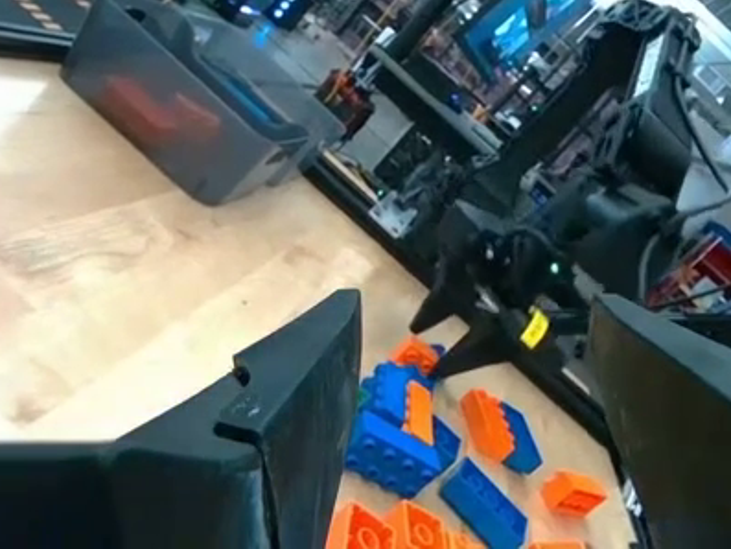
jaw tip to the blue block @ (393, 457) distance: 30.0 cm
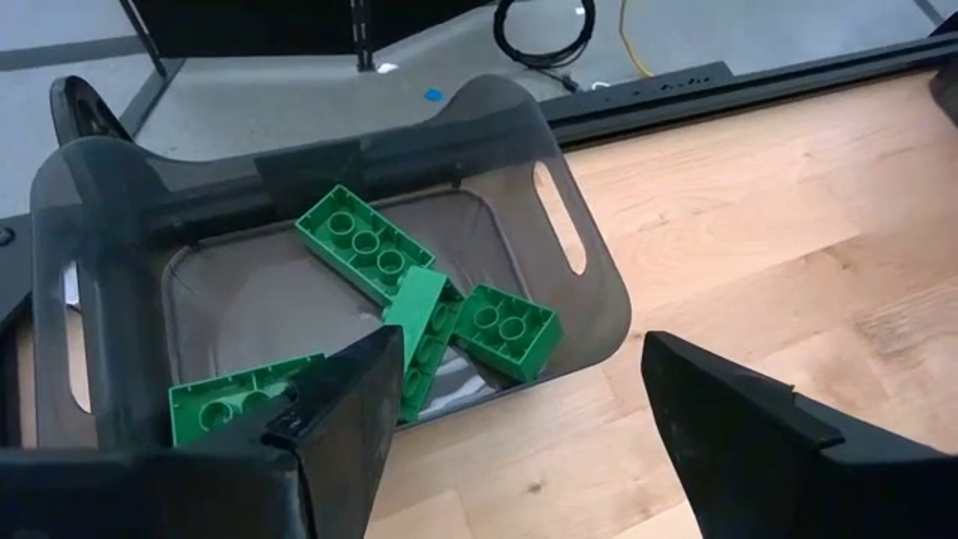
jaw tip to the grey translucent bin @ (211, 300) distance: 19.8 cm
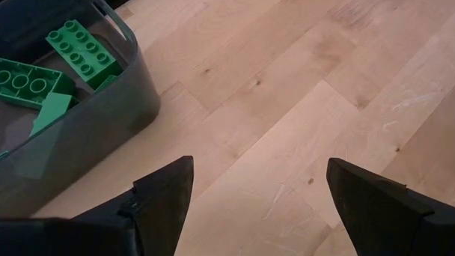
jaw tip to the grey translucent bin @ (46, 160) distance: 14.0 cm
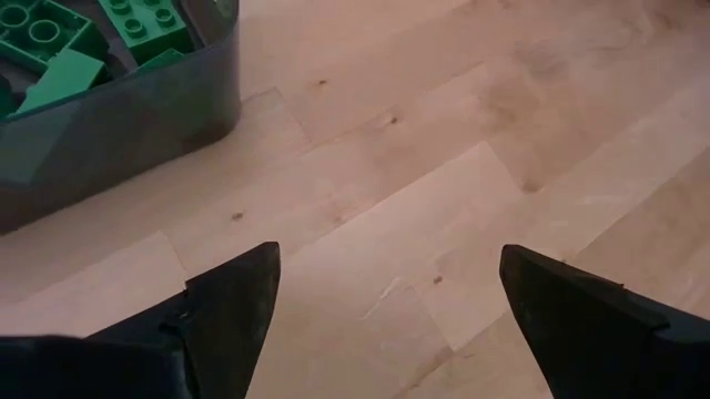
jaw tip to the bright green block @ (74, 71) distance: 17.6 cm
